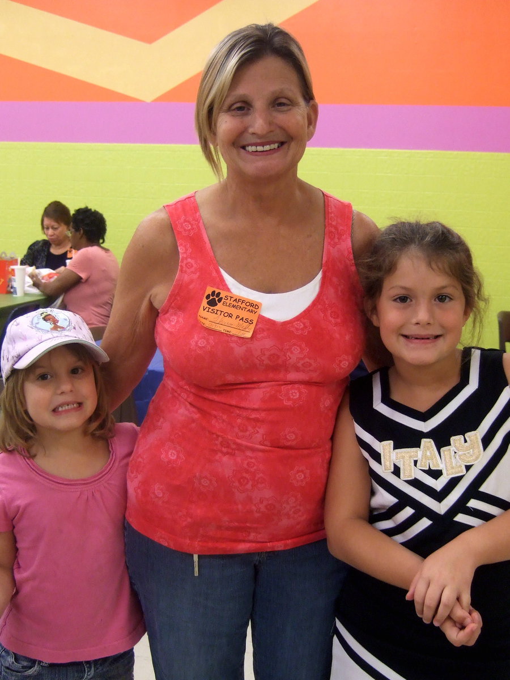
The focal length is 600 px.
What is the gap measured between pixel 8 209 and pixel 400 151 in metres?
3.71

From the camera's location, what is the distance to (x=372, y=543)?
3.58ft

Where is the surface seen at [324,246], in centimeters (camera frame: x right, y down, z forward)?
(14, -19, 123)

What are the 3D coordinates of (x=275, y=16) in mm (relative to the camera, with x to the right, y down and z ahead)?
(168, -2700, 5023)

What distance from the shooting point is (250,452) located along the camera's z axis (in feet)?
3.74

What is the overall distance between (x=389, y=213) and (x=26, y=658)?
4.37m

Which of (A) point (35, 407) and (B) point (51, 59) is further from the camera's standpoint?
(B) point (51, 59)

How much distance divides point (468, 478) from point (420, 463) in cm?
9

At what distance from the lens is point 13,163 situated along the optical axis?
5.73 meters

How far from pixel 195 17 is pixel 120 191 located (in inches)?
63.6

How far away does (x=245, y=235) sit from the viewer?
1218 mm

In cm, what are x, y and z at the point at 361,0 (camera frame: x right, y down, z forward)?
(85, -273, 484)

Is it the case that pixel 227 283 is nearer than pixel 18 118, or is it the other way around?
pixel 227 283

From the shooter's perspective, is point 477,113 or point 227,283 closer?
point 227,283

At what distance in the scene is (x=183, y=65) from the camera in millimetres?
5215

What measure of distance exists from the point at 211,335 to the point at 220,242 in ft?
0.66

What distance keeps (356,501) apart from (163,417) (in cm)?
42

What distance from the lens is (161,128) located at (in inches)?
211

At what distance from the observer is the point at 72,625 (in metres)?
1.26

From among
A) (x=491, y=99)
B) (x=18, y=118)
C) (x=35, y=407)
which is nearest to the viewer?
(x=35, y=407)

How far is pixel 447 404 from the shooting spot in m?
1.15

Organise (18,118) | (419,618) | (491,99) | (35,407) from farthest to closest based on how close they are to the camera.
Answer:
(18,118), (491,99), (35,407), (419,618)

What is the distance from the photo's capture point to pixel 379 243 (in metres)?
1.23
